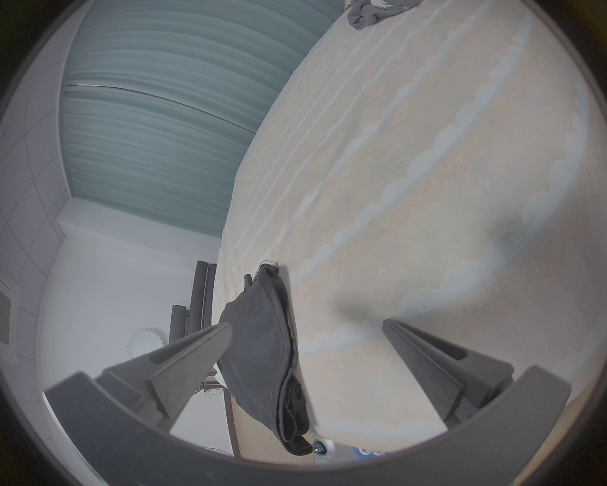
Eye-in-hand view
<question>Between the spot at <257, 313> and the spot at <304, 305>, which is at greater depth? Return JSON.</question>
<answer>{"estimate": "spot at <257, 313>"}</answer>
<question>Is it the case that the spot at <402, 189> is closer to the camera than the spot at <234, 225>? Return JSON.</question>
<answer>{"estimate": true}</answer>
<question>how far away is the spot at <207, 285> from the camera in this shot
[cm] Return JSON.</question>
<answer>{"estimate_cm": 192.8}</answer>
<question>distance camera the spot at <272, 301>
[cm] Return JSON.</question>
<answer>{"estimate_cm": 18.6}</answer>
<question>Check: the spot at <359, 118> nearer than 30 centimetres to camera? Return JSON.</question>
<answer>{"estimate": true}</answer>
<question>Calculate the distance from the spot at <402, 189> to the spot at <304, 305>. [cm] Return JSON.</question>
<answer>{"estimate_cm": 13.9}</answer>
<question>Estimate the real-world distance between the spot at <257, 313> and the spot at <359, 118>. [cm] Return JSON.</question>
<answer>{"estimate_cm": 28.4}</answer>
